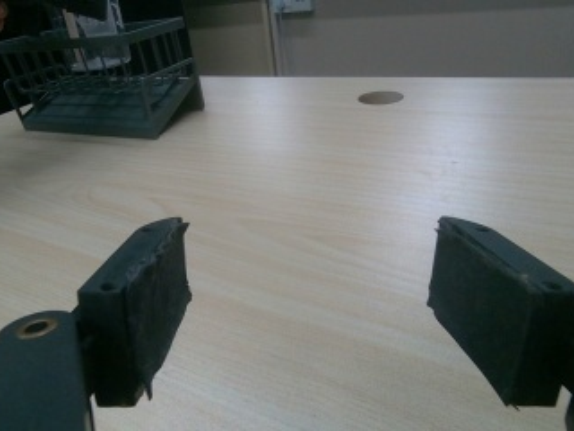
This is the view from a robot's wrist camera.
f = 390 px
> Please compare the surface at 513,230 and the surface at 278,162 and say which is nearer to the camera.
surface at 513,230
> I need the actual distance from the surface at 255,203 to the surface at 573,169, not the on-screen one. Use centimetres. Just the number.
22.4
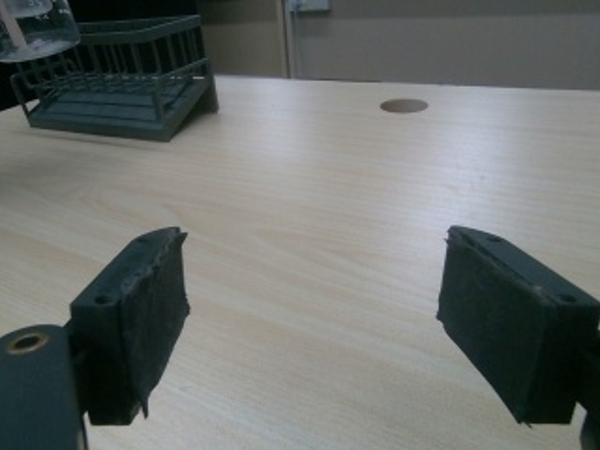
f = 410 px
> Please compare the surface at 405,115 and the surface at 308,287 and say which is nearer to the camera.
surface at 308,287
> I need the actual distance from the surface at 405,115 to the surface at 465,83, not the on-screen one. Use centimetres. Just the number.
132.3
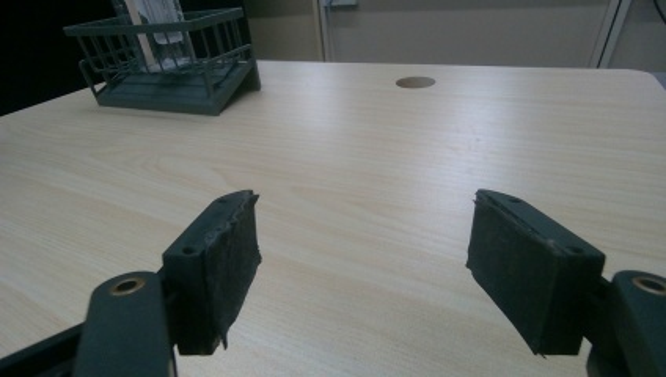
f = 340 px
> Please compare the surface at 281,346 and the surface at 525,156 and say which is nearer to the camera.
surface at 281,346
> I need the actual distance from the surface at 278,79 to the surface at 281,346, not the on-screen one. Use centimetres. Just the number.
43.5
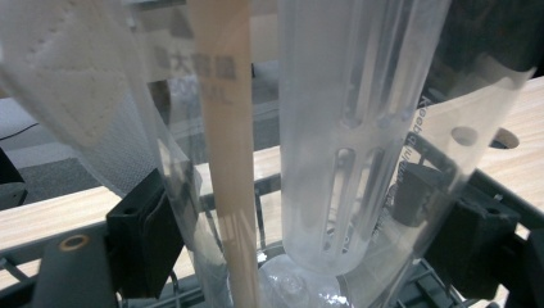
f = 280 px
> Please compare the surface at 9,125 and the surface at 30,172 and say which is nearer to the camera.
surface at 30,172
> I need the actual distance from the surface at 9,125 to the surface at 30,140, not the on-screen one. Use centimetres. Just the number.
28.3
